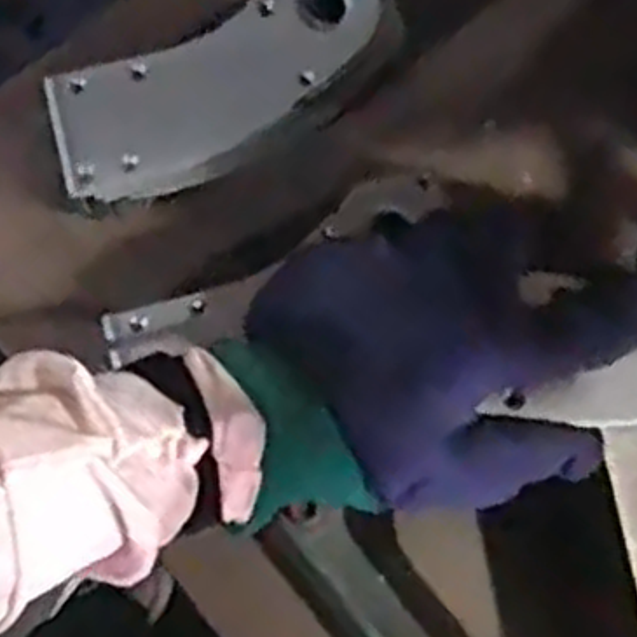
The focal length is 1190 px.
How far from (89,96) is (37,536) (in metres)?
0.251

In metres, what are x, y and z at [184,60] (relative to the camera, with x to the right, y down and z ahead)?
(-0.065, -0.126, 0.572)

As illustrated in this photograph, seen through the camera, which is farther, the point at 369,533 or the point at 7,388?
the point at 369,533

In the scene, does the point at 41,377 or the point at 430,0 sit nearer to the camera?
the point at 41,377

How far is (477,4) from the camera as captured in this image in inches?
26.09

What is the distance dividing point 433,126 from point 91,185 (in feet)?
0.642

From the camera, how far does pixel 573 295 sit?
1.558ft

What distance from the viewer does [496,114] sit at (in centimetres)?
65.7

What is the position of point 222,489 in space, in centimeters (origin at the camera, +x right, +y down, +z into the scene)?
(-3.4, 6.1, 42.2)

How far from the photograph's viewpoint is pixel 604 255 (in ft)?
1.567

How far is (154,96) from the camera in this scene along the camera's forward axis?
56.9 cm

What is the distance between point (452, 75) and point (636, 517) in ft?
0.932

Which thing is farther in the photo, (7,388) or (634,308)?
(634,308)

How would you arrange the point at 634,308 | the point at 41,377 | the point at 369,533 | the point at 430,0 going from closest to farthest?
1. the point at 41,377
2. the point at 634,308
3. the point at 369,533
4. the point at 430,0

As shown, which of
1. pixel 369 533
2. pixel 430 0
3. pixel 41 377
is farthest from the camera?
pixel 430 0

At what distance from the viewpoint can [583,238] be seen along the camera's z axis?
0.479 metres

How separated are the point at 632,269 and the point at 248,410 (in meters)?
0.168

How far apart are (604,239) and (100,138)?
239 mm

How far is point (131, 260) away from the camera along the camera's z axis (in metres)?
0.621

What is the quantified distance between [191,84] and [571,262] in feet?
0.680

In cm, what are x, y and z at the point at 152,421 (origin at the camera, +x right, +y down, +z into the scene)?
(-5.8, 3.6, 41.3)

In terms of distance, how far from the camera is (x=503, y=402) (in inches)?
18.20

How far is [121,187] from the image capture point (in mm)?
563
